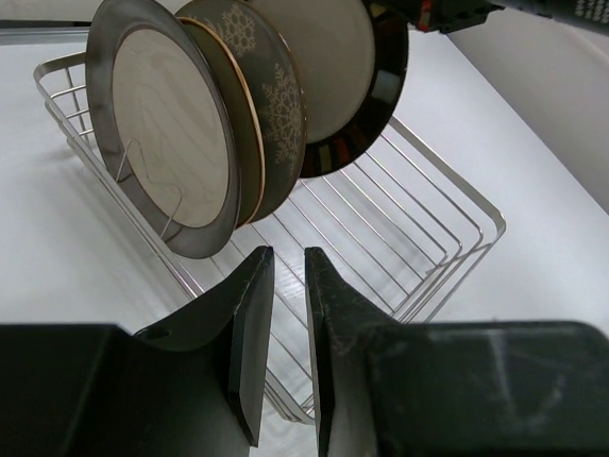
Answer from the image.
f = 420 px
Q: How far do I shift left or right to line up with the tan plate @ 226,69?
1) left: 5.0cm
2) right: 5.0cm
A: 1
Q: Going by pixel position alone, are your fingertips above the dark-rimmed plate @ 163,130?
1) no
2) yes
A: 1
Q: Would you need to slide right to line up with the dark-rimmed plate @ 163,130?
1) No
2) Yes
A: 1
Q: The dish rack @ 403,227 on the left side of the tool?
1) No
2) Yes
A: 1
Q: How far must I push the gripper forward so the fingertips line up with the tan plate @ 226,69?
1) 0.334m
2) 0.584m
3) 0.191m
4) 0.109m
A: 3
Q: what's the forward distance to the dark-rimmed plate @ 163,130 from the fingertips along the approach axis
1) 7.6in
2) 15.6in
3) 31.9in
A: 1
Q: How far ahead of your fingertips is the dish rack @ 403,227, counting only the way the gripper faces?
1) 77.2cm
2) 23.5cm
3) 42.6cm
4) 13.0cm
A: 2
